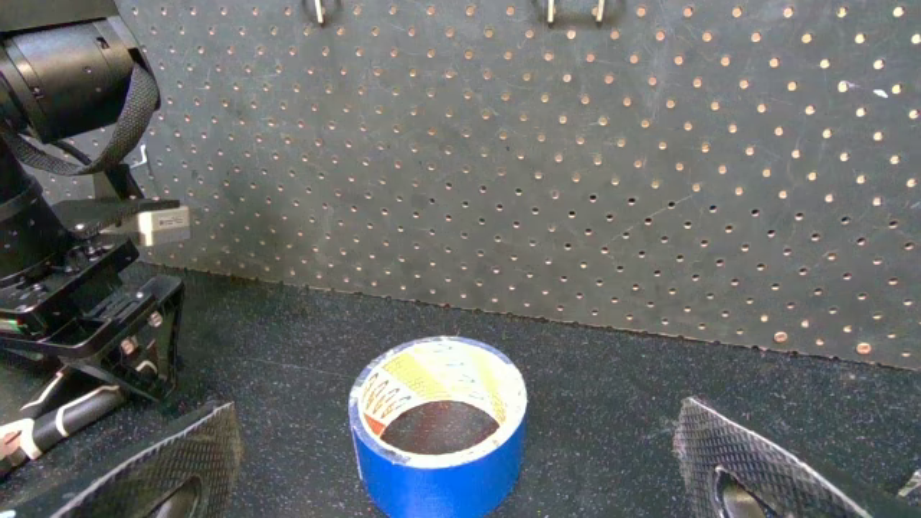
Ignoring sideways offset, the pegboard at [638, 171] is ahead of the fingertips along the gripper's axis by 0.230m.
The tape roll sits 0.298m from the camera.
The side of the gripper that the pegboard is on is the right.
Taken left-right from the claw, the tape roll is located 0.015m left.
